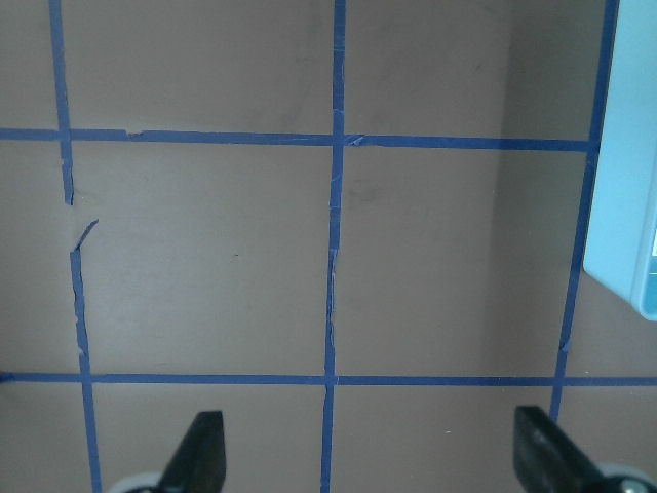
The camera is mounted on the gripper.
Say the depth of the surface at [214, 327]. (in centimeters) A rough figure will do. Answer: 47 centimeters.
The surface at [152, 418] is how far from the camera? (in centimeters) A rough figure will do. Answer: Depth: 50 centimeters.
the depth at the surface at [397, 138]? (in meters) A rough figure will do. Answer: Roughly 0.44 meters.
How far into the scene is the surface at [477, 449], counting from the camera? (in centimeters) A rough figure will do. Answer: About 51 centimeters.
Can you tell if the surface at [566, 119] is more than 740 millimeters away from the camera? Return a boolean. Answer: false
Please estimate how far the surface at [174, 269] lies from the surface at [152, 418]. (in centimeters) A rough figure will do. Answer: approx 16 centimeters
